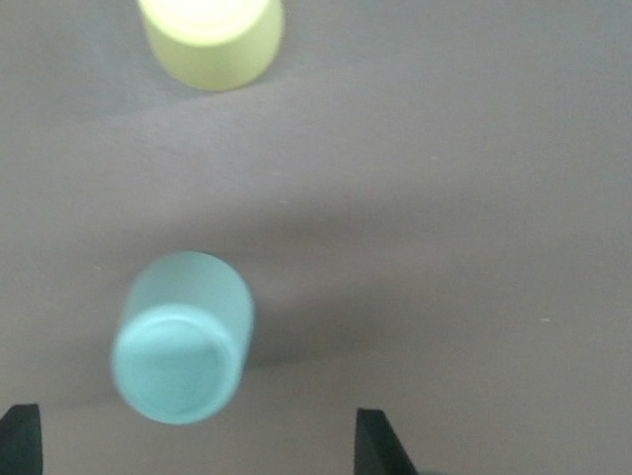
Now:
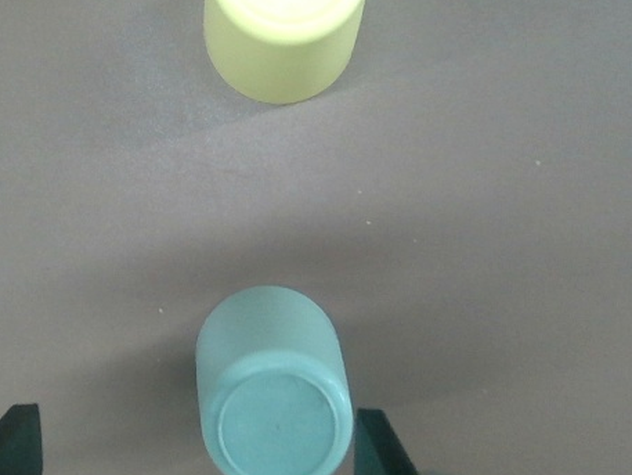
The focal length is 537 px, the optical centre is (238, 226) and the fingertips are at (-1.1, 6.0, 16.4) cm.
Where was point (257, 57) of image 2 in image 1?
[181, 54]
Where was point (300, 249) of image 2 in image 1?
[225, 223]
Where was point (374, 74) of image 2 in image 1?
[295, 69]
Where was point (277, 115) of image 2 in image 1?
[208, 101]
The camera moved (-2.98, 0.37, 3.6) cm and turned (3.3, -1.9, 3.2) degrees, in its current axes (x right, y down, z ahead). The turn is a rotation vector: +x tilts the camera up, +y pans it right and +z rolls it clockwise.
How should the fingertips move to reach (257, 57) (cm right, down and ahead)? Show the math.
In image 1: (181, 54)
Lens distortion: small
Corrected for the turn = (181, 54) rotated by (-3.3, 1.9, -3.2) degrees = (191, 91)
Disparity in x = 191 - 257 = -66 px
Pixels from centre = 191 - 238 = -47 px
Depth = (focal length * move right - pixels from centre * move ahead) / disparity = (537 * (-2.98) - (-47) * 3.6) / (-66) = (-1600.26 - (-169.2)) / (-66) = -1431.06 / (-66) = 21.7 cm
Right of the camera = (x - centre x) * depth / focal length = (257 - 238) * 21.7 / 537 = 0.8 cm
Down from the camera = (y - centre y) * depth / focal length = (57 - 226) * 21.7 / 537 = -6.8 cm
Offset = (right, down, depth) - fingertips = (0.8, -6.8, 21.7) - (-1.1, 6.0, 16.4) = (1.9, -12.8, 5.3) cm
Between the fingers? no
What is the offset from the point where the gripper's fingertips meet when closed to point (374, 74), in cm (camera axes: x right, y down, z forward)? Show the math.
In image 1: (295, 69)
Lens distortion: small
Corrected for the turn = (295, 69) rotated by (-3.3, 1.9, -3.2) degrees = (304, 98)
Disparity in x = 304 - 374 = -70 px
Pixels from centre = 304 - 238 = 66 px
Depth = (focal length * move right - pixels from centre * move ahead) / disparity = (537 * (-2.98) - 66 * 3.6) / (-70) = (-1600.26 - 237.6) / (-70) = -1837.86 / (-70) = 26.3 cm
Right of the camera = (x - centre x) * depth / focal length = (374 - 238) * 26.3 / 537 = 6.7 cm
Down from the camera = (y - centre y) * depth / focal length = (74 - 226) * 26.3 / 537 = -7.4 cm
Offset = (right, down, depth) - fingertips = (6.7, -7.4, 26.3) - (-1.1, 6.0, 16.4) = (7.8, -13.4, 9.9) cm
Between the fingers? no
